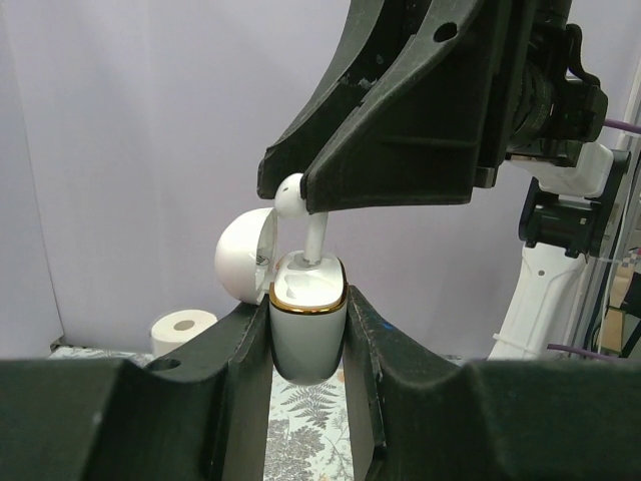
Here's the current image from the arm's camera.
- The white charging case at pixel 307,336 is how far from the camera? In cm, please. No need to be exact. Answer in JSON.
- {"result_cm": 11}
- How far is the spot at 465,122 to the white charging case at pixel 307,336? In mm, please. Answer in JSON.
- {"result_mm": 94}
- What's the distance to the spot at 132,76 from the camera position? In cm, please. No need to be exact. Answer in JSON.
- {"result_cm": 66}
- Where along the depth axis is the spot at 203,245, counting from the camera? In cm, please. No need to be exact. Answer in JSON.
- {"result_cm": 75}
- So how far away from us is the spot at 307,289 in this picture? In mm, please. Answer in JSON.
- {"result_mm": 111}
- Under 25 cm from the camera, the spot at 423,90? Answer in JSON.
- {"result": true}
